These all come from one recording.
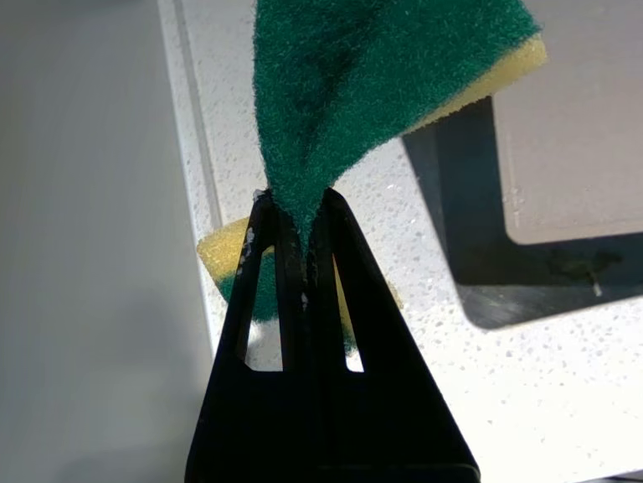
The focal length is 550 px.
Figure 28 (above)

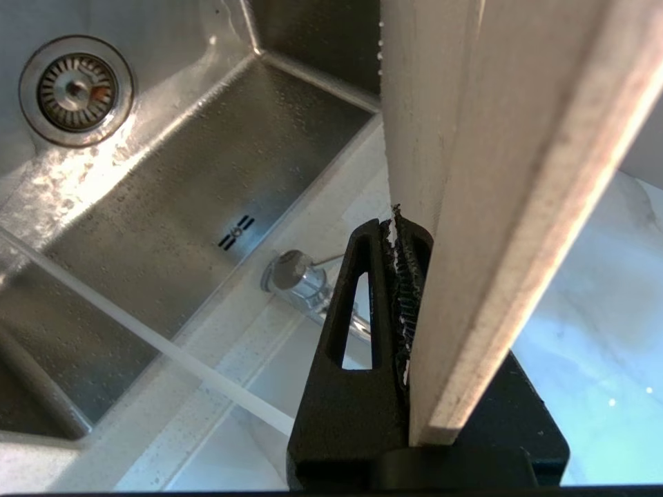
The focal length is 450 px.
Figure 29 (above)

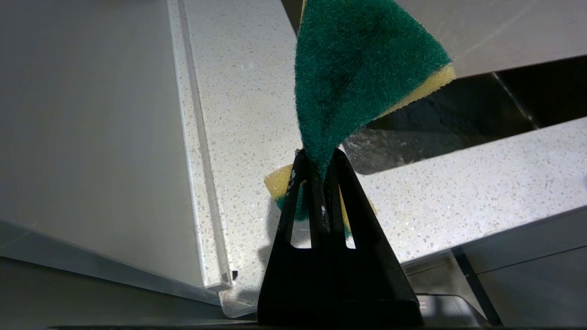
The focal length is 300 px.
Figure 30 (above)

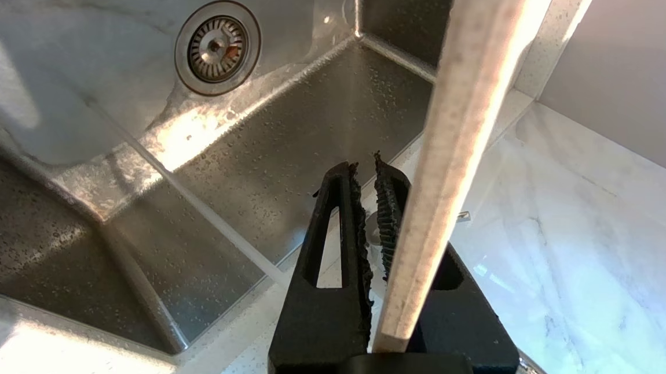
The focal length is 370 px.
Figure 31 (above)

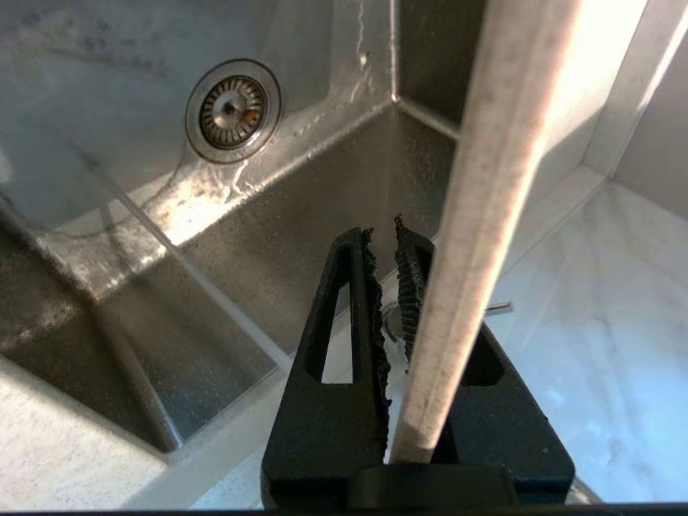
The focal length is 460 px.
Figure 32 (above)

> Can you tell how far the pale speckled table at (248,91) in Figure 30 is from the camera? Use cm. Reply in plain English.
I'd estimate 39.7 cm.
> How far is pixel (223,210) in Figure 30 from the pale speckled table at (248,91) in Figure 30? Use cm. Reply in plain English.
Somewhere around 16.9 cm.
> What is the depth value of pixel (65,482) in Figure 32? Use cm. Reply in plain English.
It's about 30.6 cm away.
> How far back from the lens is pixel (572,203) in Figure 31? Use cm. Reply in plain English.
55.8 cm.
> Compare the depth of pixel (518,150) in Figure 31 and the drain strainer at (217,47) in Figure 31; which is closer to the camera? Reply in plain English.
The drain strainer at (217,47) in Figure 31 is closer.
